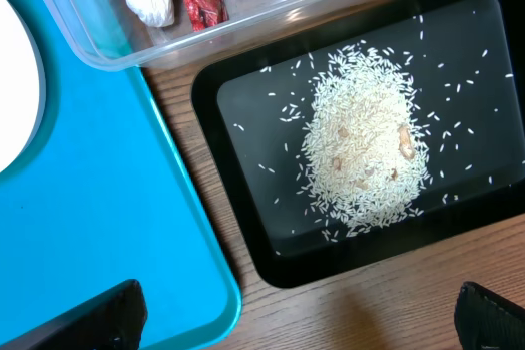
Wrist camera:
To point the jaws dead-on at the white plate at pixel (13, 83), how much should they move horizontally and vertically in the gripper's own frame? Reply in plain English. It's 234 mm to the left and 33 mm up.
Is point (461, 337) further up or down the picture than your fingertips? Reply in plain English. In the picture, point (461, 337) appears further down.
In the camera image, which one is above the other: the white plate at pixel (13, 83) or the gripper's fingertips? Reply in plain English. In the camera image, the white plate at pixel (13, 83) is above the gripper's fingertips.
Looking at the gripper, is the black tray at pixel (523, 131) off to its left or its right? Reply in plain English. Right!
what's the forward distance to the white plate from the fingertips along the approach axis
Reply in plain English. 197 mm from the fingertips.
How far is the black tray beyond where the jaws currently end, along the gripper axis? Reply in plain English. 207 mm.
